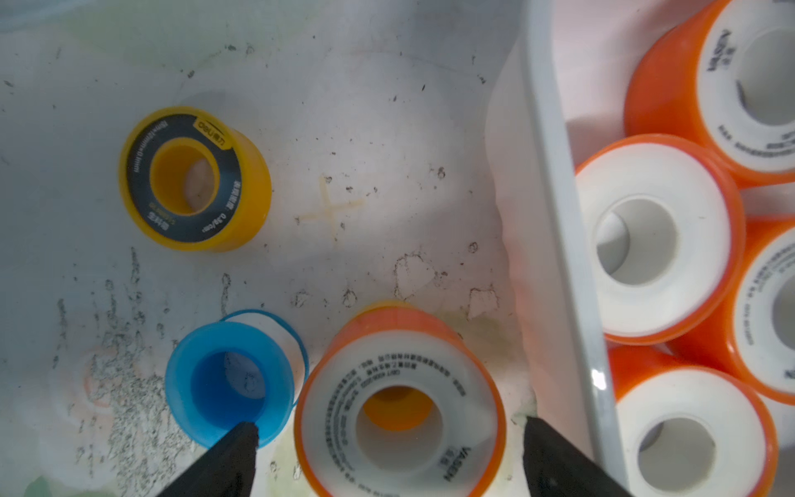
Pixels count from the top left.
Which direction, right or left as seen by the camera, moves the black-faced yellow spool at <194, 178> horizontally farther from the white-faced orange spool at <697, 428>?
left
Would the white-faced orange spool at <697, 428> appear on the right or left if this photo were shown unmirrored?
right
